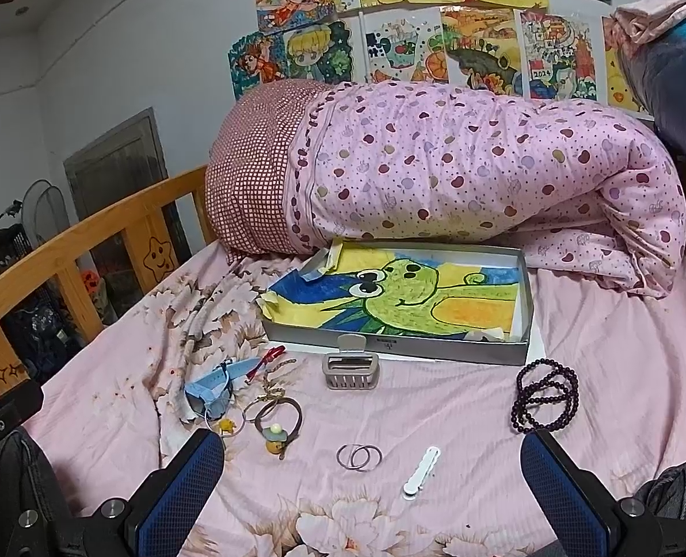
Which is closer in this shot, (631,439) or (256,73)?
(631,439)

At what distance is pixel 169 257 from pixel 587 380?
0.81 metres

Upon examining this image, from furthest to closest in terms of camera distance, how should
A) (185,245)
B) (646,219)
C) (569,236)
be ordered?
(185,245)
(569,236)
(646,219)

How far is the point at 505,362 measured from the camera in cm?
35.8

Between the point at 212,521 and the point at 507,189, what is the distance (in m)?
0.54

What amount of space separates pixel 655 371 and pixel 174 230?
6.398ft

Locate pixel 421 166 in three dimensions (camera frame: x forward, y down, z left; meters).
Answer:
(0.533, -0.181, -0.120)

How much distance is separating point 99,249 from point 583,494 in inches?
101.04

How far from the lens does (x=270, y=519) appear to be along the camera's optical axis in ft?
0.80

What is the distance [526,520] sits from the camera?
7.69 inches

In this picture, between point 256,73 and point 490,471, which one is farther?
point 256,73

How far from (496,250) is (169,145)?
151.9 cm

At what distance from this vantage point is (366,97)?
66.2cm

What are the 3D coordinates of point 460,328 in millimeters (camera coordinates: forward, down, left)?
(432, 62, -150)

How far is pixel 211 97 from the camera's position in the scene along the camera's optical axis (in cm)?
129.7

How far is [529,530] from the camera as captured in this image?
0.612ft

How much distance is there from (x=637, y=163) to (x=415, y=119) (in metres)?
0.38

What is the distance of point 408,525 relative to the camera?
22.0cm

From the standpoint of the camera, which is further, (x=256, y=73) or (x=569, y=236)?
(x=256, y=73)

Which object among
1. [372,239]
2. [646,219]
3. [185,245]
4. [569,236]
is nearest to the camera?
[646,219]

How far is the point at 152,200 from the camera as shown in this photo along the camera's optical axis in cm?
68.8

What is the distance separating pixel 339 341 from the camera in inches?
15.74

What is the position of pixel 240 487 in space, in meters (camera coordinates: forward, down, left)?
(0.273, 0.187, 0.098)
